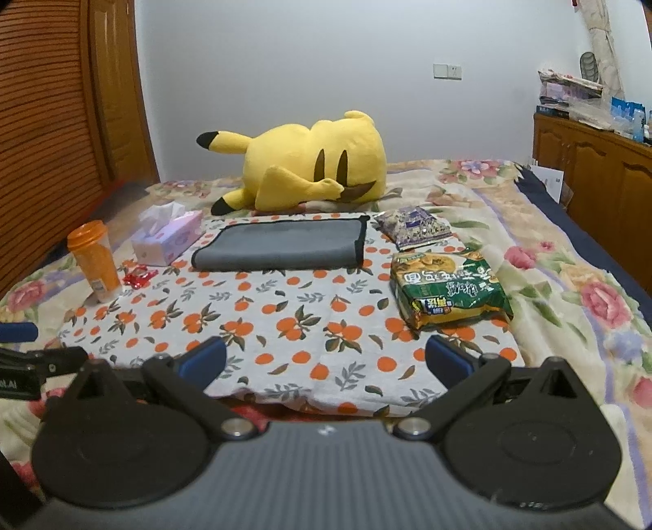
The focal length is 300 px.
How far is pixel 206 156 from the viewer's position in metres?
1.84

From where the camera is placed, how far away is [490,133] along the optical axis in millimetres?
1542

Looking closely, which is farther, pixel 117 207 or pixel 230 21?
pixel 230 21

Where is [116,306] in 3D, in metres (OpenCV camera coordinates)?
(-0.369, 0.069, 0.431)

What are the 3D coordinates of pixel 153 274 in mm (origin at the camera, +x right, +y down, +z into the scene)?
(-333, 15, 510)

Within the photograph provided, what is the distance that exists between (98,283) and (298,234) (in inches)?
15.50

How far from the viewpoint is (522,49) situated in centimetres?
119.5

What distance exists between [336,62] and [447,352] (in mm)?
1819

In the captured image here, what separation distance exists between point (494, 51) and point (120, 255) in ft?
6.79

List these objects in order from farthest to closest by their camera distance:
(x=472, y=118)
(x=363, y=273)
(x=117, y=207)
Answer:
(x=472, y=118) > (x=117, y=207) > (x=363, y=273)

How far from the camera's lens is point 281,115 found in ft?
5.45

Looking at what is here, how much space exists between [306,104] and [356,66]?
38.2 cm

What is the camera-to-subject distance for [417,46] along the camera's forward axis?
1.34 m

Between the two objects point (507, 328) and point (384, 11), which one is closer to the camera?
point (507, 328)

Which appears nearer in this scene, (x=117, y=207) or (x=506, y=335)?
(x=506, y=335)

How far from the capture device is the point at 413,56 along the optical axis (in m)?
1.38

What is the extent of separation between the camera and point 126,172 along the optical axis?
1.57 metres

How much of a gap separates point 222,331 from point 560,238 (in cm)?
70.3

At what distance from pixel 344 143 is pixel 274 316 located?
1.623 feet

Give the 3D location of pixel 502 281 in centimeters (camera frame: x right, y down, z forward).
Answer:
(27.2, 2.3, 41.3)

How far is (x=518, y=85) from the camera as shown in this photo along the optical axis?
52.38 inches

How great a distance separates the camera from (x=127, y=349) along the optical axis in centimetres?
33.8

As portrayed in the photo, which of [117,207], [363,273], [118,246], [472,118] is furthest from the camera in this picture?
[472,118]
